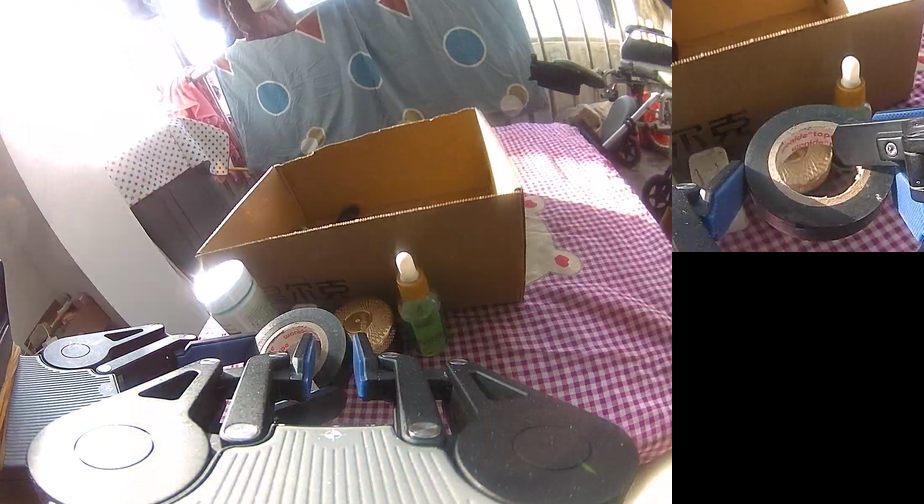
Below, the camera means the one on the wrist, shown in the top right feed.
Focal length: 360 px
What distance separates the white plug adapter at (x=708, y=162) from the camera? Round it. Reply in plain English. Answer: The depth is 23 cm.
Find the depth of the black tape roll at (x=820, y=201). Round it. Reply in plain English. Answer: Depth: 13 cm.
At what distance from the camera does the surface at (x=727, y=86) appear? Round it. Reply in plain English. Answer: It's about 23 cm away.
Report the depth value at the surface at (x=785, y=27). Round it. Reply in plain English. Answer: About 41 cm.
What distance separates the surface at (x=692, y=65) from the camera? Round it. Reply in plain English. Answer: About 21 cm from the camera.
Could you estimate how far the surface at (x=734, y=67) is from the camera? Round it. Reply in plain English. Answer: 22 cm from the camera.
